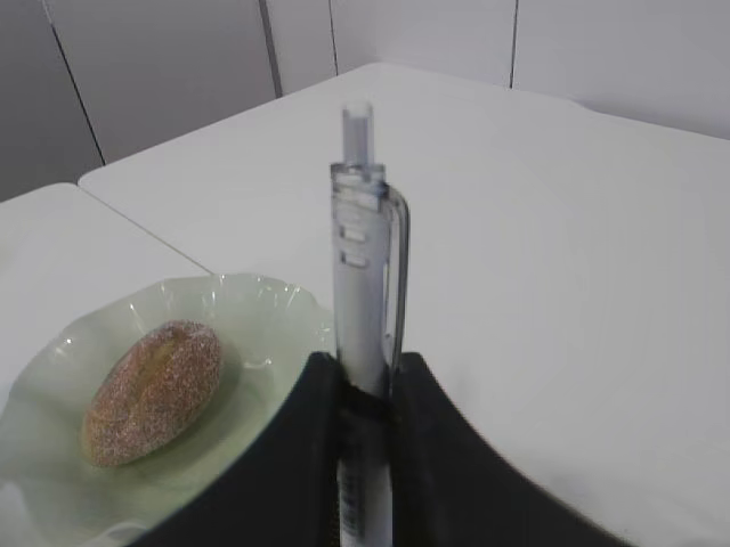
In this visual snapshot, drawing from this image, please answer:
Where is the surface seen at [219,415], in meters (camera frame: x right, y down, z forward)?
(-0.104, 0.115, 0.394)

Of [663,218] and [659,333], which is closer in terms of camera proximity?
[659,333]

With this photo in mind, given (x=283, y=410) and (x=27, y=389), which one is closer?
(x=283, y=410)

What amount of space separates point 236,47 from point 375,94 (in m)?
0.390

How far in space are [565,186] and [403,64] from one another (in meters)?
0.482

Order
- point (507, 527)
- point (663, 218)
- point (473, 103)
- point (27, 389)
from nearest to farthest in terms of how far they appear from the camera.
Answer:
point (507, 527) < point (27, 389) < point (663, 218) < point (473, 103)

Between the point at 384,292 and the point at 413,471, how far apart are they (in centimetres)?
3.7

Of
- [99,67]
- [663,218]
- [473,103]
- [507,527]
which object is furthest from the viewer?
[99,67]

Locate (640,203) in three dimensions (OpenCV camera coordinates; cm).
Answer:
(28.4, -5.0, 58.7)

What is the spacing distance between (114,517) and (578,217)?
1.571ft

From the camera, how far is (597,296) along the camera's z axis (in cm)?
47.4

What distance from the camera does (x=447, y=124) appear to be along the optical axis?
79.3cm

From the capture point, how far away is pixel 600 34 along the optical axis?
2.470ft

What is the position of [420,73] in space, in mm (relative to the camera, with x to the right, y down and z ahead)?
(92, -312, 983)

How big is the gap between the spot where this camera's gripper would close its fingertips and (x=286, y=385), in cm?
29.9

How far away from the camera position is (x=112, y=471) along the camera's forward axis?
0.355 meters

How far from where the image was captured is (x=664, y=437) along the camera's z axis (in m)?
0.359

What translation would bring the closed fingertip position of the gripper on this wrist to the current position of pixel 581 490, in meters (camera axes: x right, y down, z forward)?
(0.127, 0.116, 0.213)

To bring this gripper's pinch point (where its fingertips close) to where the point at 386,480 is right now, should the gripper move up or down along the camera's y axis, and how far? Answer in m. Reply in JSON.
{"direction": "down", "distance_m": 0.022}

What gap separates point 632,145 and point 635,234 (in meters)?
0.205

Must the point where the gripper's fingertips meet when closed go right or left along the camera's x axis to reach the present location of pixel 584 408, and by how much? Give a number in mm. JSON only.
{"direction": "right", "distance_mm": 148}

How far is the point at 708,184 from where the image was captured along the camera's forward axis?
0.609m

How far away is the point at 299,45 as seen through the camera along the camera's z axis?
3.788ft

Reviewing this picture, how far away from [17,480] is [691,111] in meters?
0.800

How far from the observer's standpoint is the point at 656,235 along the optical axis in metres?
0.539

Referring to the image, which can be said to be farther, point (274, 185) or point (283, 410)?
point (274, 185)

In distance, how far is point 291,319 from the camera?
1.381 ft
